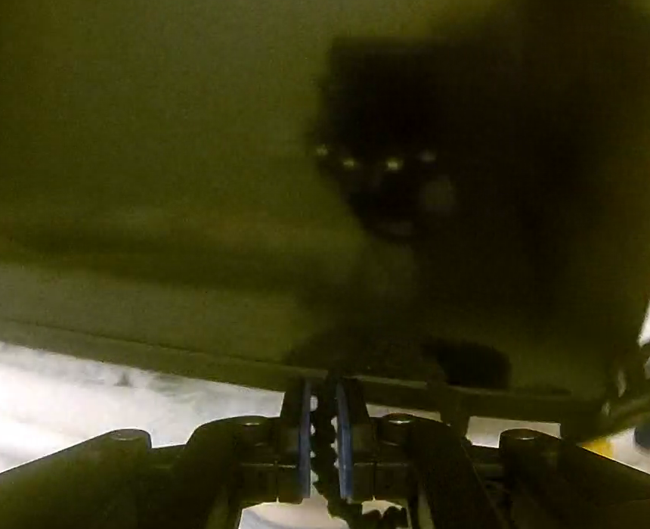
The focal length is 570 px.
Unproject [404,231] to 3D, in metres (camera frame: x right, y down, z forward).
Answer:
(0.037, -0.015, 0.263)

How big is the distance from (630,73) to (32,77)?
28.2 centimetres

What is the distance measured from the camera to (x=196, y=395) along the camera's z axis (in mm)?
334

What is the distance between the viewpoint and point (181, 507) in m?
0.073

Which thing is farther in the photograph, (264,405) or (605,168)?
(264,405)

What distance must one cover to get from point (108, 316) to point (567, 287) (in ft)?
0.795

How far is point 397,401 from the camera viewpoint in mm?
300

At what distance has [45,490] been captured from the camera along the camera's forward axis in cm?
7.1

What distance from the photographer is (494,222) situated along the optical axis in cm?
25.9

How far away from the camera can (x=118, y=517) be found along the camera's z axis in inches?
2.79

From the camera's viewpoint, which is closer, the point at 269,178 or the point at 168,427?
the point at 269,178

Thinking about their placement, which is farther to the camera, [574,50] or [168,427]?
[168,427]

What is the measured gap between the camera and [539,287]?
0.886ft

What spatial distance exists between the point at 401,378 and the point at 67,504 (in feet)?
0.797

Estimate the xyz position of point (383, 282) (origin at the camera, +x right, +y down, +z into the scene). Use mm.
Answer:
(28, 9, 275)

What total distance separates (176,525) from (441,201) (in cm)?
21.1

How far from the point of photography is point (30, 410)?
0.306 meters

